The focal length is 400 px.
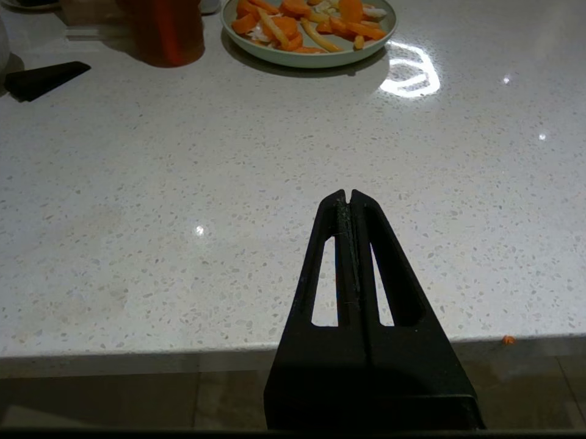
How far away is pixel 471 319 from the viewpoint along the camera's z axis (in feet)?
0.743

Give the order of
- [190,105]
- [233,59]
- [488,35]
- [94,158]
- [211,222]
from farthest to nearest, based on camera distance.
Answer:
[488,35], [233,59], [190,105], [94,158], [211,222]

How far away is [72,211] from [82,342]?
0.107 m

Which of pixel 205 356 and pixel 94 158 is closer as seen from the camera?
pixel 205 356

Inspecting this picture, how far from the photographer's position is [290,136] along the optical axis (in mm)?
341

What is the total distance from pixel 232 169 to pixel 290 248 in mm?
90

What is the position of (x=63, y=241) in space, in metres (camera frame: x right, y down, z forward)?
(-0.153, 0.015, 0.273)

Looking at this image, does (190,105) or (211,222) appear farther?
(190,105)

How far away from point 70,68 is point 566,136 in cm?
46.5

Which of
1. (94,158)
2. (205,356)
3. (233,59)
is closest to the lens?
(205,356)

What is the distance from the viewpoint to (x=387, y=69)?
1.355 feet

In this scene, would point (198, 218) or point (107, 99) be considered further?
point (107, 99)

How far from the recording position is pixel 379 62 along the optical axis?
42.1 centimetres

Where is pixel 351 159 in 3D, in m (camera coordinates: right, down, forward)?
(0.047, -0.048, 0.321)

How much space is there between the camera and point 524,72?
418 millimetres

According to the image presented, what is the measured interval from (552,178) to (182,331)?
294 millimetres

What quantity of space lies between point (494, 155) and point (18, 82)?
41.9cm

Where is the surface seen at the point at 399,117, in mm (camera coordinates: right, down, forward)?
(96, -92, 359)

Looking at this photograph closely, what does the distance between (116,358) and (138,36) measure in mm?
304

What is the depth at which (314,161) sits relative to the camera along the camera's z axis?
0.321 metres

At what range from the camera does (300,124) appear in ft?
1.158

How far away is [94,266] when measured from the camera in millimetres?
259

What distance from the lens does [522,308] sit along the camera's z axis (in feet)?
0.757
